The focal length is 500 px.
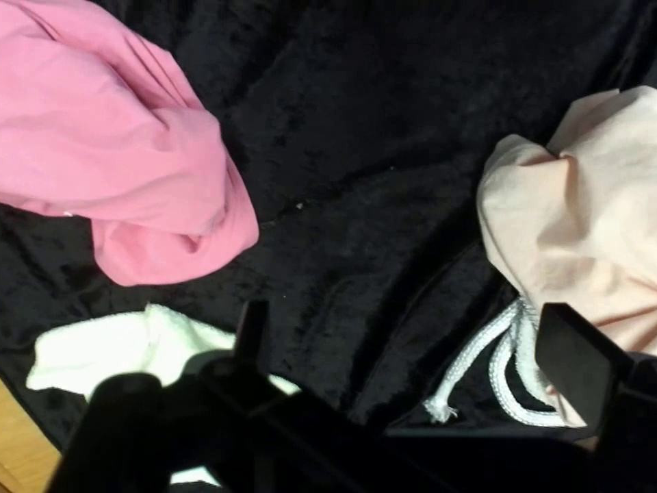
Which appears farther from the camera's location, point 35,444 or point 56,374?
point 35,444

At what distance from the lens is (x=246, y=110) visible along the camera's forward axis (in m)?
0.36

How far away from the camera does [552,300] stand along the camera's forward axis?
374 mm

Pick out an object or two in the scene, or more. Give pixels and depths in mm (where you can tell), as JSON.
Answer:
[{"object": "pale green cloth", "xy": [120, 342], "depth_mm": 405}, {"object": "peach cloth", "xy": [617, 226], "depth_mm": 334}, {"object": "white cord", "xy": [472, 352]}]

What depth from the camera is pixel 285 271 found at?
41.7 cm

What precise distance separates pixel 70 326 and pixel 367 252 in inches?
9.96

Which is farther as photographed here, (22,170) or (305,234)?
(305,234)

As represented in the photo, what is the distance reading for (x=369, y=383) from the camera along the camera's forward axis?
46.7 cm

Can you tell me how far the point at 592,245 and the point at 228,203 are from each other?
25.6 cm

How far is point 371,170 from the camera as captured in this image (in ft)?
1.27

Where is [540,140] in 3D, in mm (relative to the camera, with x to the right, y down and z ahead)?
(161, -81, 389)

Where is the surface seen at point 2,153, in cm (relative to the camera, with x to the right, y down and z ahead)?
(-19.2, -5.5, 28.9)

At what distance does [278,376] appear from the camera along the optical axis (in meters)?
0.45

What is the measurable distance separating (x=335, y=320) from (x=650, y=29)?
0.32 metres

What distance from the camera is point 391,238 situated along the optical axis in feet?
1.35

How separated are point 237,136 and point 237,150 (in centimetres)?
1.0

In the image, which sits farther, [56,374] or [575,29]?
[56,374]

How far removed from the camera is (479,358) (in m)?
0.46
